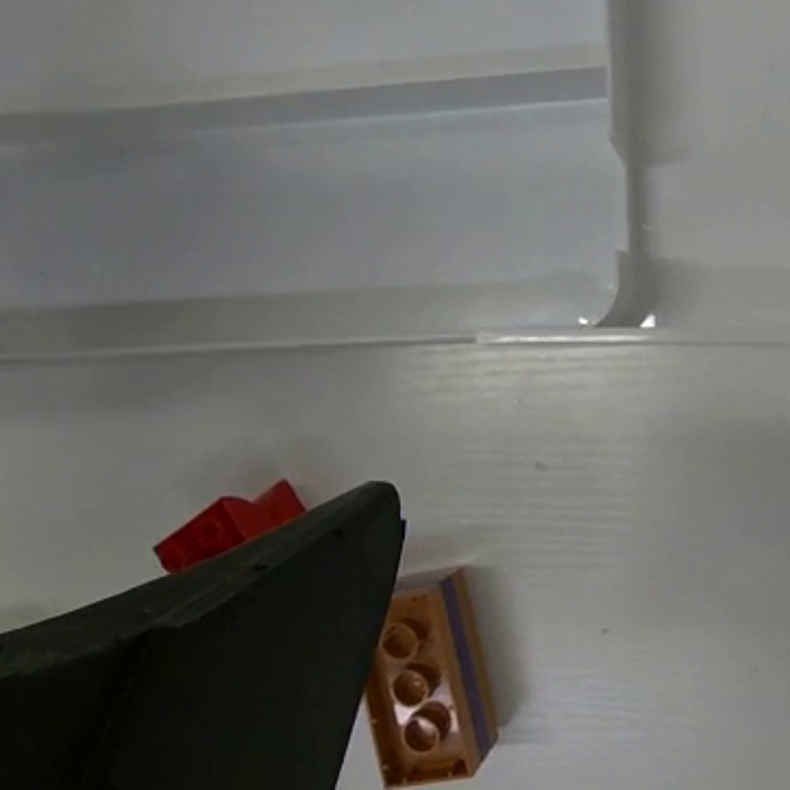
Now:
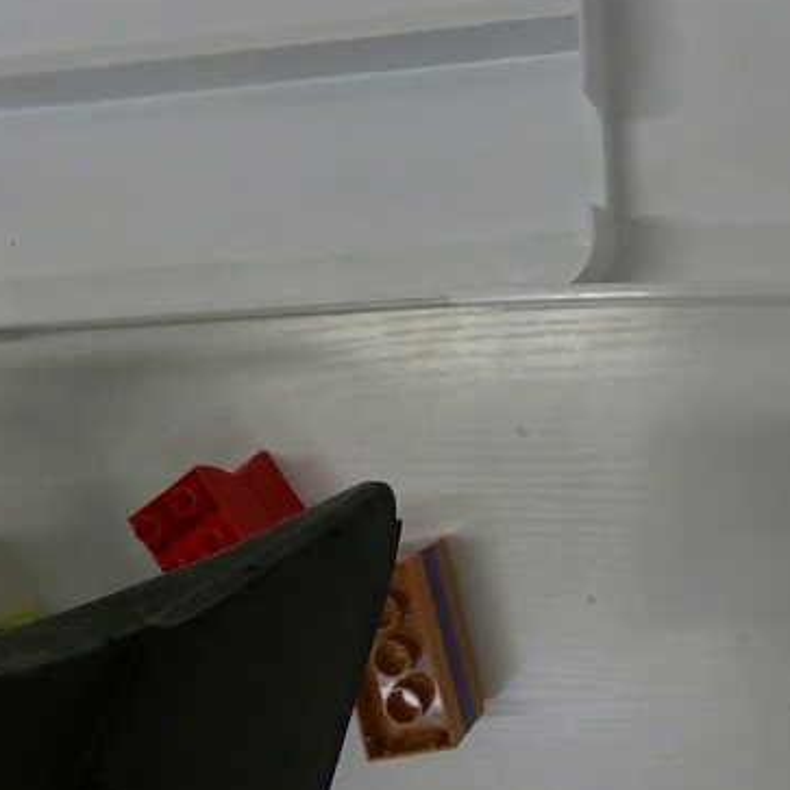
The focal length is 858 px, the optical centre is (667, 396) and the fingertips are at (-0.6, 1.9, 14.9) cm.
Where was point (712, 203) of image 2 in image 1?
[732, 248]
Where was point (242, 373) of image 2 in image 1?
[265, 405]
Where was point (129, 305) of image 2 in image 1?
[154, 338]
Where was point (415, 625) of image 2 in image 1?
[434, 654]
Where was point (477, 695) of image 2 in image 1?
[492, 723]
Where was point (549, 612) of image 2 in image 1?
[563, 642]
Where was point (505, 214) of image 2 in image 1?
[530, 255]
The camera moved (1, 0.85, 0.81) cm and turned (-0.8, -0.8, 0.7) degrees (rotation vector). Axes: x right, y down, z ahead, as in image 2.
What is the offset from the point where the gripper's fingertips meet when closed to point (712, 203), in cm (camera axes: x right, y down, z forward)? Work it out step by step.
Match in image 1: (732, 248)
Lens distortion: small
Corrected for the turn = (732, 248) rotated by (0.8, 0.8, -0.7) degrees = (742, 235)
Parallax in y = 235 - 203 = 32 px
Pixels from centre = 235 - 396 = -161 px
Depth = (focal length * move down - pixels from centre * move ahead) / parallax = (858 * 0.85 - (-161) * 0.81) / 32 = (729.3 - (-130.41)) / 32 = 859.71 / 32 = 26.9 cm
Right of the camera = (x - centre x) * depth / focal length = (712 - 667) * 26.9 / 858 = 1.4 cm
Down from the camera = (y - centre y) * depth / focal length = (203 - 396) * 26.9 / 858 = -6.1 cm
Offset = (right, down, depth) - fingertips = (1.4, -6.1, 26.9) - (-0.6, 1.9, 14.9) = (2.0, -8.0, 12.0) cm
Between the fingers? no
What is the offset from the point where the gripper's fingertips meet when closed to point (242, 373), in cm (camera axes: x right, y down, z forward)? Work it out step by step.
Match in image 1: (265, 405)
Lens distortion: small
Corrected for the turn = (265, 405) rotated by (0.8, 0.8, -0.7) degrees = (280, 398)
Parallax in x = 280 - 242 = 38 px
Pixels from centre = 280 - 667 = -387 px
Depth = (focal length * move right - pixels from centre * move ahead) / parallax = (858 * 1 - (-387) * 0.81) / 38 = (858 - (-313.47)) / 38 = 1171.47 / 38 = 30.8 cm
Right of the camera = (x - centre x) * depth / focal length = (242 - 667) * 30.8 / 858 = -15.3 cm
Down from the camera = (y - centre y) * depth / focal length = (373 - 396) * 30.8 / 858 = -0.8 cm
Offset = (right, down, depth) - fingertips = (-15.3, -0.8, 30.8) - (-0.6, 1.9, 14.9) = (-14.7, -2.7, 15.9) cm
Between the fingers? no
